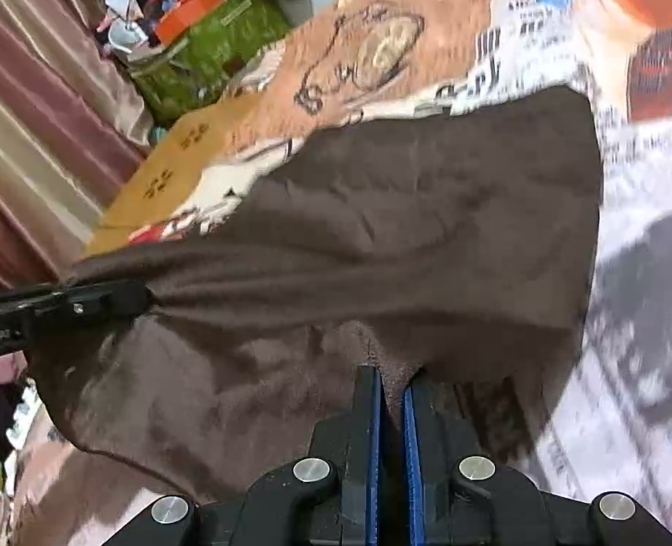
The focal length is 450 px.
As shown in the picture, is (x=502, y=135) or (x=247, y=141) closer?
(x=502, y=135)

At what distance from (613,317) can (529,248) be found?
0.05 m

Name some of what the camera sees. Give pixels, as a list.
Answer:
- cloth (398, 227)

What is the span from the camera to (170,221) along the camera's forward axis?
0.53 m

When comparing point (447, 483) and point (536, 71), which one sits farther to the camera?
point (536, 71)

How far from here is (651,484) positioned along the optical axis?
12.9cm

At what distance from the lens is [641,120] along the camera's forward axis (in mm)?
220

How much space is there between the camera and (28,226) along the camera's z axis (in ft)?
4.54

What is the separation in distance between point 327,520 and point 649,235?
0.19 meters

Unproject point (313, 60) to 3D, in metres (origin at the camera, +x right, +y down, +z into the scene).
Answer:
(-0.044, -0.344, 0.674)

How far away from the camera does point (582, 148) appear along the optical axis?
0.22 meters

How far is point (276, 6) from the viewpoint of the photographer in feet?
5.12

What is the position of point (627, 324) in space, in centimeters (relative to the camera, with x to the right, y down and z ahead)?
(12.8, 2.3, 16.8)

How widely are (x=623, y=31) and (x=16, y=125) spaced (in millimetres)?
1837

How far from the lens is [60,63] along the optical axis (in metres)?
1.47

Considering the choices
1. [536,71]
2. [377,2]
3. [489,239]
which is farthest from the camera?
[377,2]

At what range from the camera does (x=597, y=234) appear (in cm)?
19.5

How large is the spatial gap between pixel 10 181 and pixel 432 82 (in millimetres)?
1596
